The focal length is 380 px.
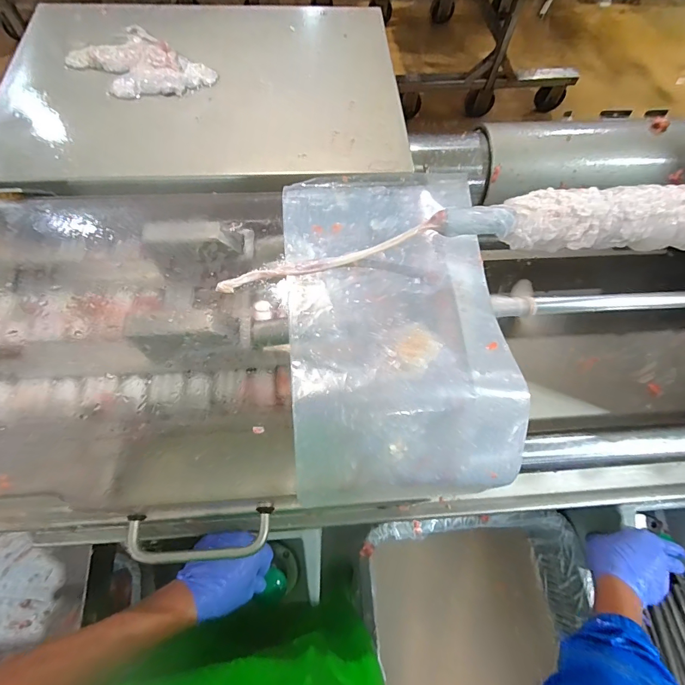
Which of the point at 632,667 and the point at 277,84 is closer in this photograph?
the point at 632,667

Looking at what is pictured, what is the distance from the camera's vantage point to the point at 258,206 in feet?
1.27

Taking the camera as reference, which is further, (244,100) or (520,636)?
(520,636)

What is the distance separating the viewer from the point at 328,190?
1.179 ft

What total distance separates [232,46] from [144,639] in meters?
0.72

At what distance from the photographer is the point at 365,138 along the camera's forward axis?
1.477 ft

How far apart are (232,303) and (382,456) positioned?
225 millimetres

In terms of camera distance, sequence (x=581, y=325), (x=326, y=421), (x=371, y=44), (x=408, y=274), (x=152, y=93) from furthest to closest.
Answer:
(x=581, y=325)
(x=371, y=44)
(x=152, y=93)
(x=408, y=274)
(x=326, y=421)

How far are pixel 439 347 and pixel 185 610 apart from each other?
384 mm

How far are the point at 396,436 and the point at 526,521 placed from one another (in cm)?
50.5

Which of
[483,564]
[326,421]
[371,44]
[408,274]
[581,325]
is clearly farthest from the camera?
[483,564]

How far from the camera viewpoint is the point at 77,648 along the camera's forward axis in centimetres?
34.9

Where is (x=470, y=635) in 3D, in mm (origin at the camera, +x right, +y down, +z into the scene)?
(232, 532, 688)

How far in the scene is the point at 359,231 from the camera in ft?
1.09

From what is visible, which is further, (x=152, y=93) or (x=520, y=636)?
(x=520, y=636)

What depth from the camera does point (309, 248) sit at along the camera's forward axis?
0.32 metres

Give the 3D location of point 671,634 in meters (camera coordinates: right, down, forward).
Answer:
(0.680, 0.604, 0.784)

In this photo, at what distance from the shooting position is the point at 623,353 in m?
0.62

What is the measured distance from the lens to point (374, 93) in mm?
483

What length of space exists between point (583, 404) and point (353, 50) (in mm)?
612

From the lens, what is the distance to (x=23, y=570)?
26.78 inches

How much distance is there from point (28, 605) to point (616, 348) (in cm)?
109.6

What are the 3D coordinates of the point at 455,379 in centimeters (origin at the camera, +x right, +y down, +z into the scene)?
(8.4, 2.8, 28.3)
